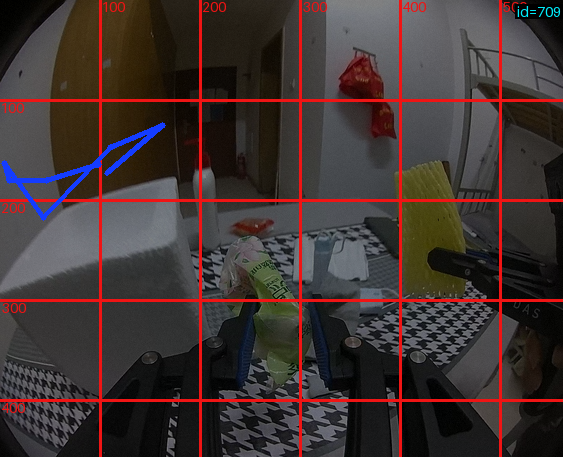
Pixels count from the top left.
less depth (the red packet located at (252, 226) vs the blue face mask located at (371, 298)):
the blue face mask
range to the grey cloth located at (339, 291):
24.7 cm
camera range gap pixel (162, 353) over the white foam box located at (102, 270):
4.0 cm
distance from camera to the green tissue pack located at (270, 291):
10.7 cm
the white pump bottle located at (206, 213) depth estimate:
35.7 cm
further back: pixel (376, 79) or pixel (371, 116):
pixel (371, 116)
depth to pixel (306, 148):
153.5 cm
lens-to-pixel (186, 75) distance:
272.5 cm
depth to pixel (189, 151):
335.6 cm
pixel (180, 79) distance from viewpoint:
272.1 cm
